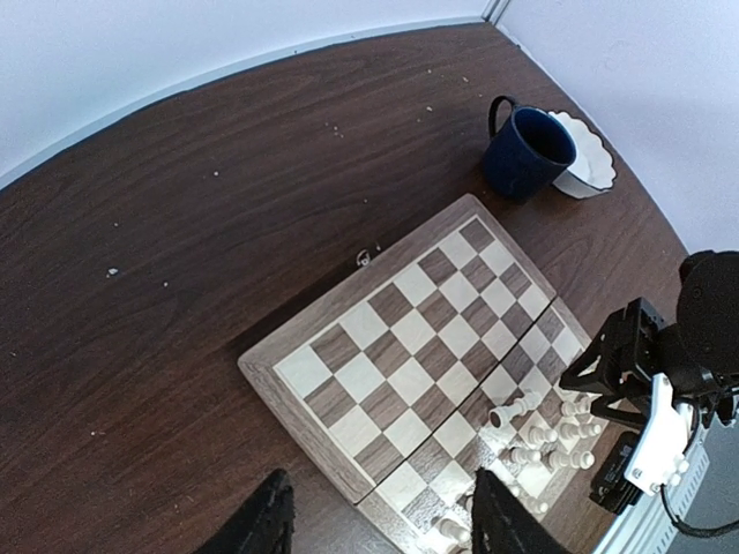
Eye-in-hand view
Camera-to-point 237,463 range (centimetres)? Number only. 27.1
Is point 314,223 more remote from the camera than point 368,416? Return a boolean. True
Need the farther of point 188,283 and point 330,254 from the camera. point 330,254
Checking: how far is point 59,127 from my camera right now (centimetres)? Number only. 30.7
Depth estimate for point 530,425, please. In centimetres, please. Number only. 32.5
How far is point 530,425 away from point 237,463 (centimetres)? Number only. 25.6
